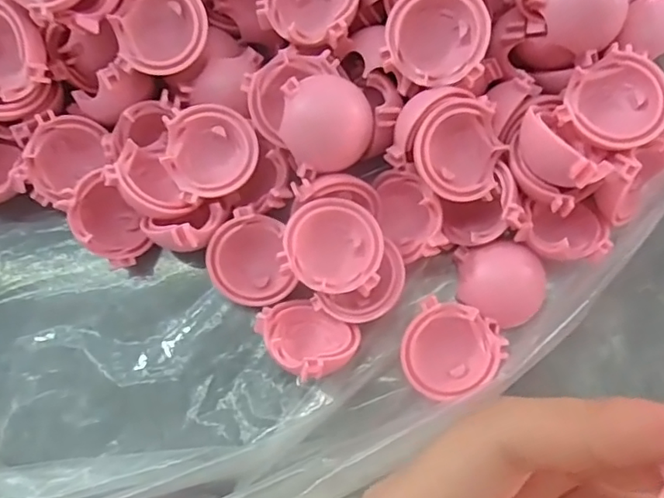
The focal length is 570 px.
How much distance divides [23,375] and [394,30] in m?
0.163

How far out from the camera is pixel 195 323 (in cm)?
19.1

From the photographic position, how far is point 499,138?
0.178 meters

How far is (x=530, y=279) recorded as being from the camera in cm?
18.1

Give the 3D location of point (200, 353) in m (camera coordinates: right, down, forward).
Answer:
(-0.044, 0.035, 0.188)

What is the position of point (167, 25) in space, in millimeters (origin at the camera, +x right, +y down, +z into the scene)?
(-54, -73, 185)

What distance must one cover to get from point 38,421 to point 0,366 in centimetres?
2.3

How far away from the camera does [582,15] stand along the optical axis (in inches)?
6.69

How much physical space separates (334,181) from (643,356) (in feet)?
0.382

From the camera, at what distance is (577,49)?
173 millimetres

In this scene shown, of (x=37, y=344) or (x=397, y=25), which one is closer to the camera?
(x=397, y=25)

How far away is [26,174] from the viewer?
187 millimetres

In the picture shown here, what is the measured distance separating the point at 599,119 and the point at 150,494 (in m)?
0.177

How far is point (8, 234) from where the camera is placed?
0.654 feet

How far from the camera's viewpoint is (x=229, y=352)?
0.189m

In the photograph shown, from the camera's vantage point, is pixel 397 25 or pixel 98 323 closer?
pixel 397 25

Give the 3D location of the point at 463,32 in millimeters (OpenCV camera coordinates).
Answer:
(39, -64, 170)

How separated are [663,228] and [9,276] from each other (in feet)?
0.749

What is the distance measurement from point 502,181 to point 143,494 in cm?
14.3

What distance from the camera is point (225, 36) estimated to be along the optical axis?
197mm
